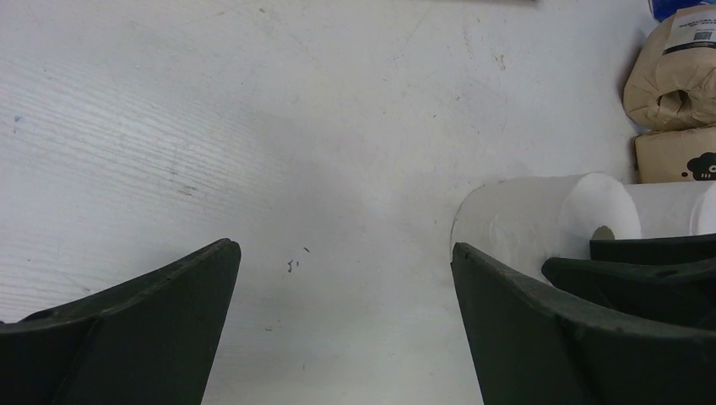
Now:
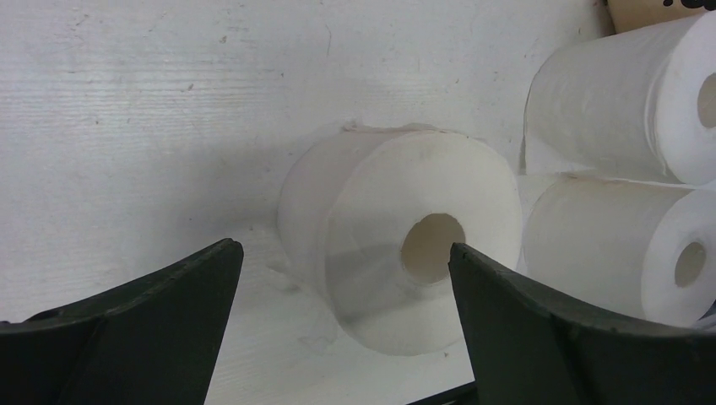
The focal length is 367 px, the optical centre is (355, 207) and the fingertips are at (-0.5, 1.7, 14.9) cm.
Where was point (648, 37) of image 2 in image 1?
[683, 185]
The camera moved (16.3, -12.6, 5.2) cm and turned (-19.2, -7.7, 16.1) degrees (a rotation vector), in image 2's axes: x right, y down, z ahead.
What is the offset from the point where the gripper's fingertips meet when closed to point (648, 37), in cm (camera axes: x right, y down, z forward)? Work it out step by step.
Match in image 1: (683, 185)
Lens distortion: small
With the camera's turn undone = (683, 185) rotated by (19.2, 7.7, -16.1) degrees = (798, -92)
Disparity in x = 798 - 648 = 150 px
Pixels from centre = 798 - 355 = 443 px
Depth = (focal length * move right - pixels from centre * move ahead) / disparity = (367 * 16.3 - 443 * 5.2) / 150 = (5982.1 - 2303.6) / 150 = 3678.5 / 150 = 24.5 cm
Right of the camera ≈ 19.8 cm
Down from the camera ≈ -11.5 cm
Offset = (right, down, depth) - fingertips = (19.8, -11.5, 24.5) - (-0.5, 1.7, 14.9) = (20.3, -13.2, 9.6) cm
If I closed now, would that point be between the fingertips? no
